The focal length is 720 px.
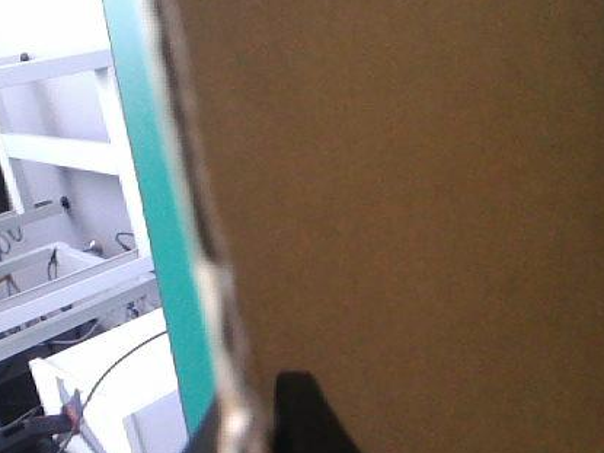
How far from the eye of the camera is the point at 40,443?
1444mm

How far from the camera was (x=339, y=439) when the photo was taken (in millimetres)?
93

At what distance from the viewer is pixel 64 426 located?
1418 millimetres

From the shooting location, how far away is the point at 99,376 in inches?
55.70

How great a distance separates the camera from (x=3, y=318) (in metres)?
1.79

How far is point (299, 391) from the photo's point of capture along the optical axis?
10.8cm

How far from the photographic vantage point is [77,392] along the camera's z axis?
1.39 m

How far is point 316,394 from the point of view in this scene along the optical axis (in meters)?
0.11

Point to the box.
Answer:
(415, 144)
